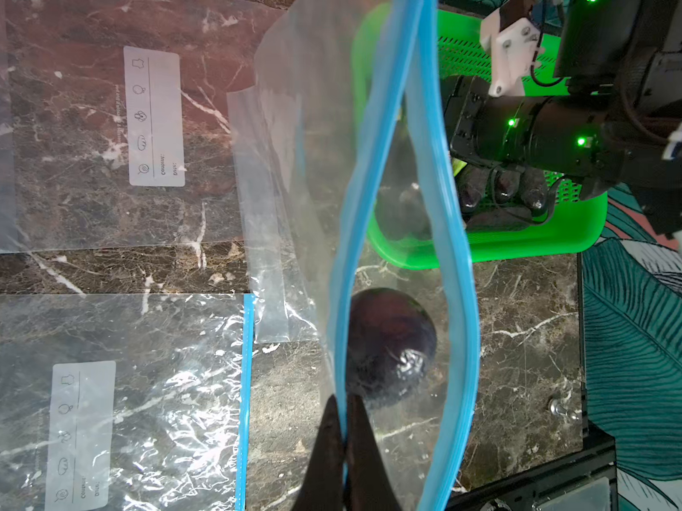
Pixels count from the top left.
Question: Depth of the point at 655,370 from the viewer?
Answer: Roughly 19.4 inches.

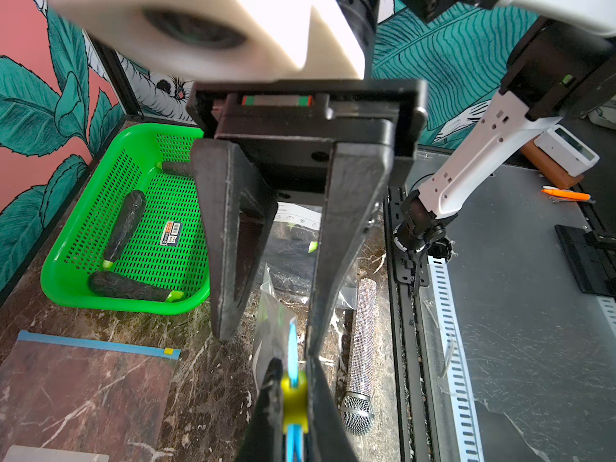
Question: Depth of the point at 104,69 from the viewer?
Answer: Roughly 25.3 inches.

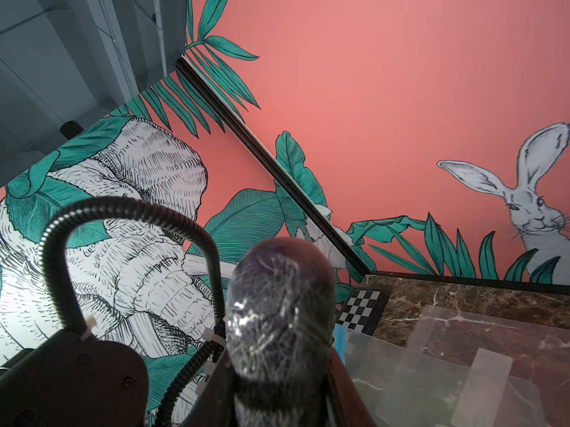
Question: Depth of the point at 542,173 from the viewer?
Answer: Roughly 14.7 inches.

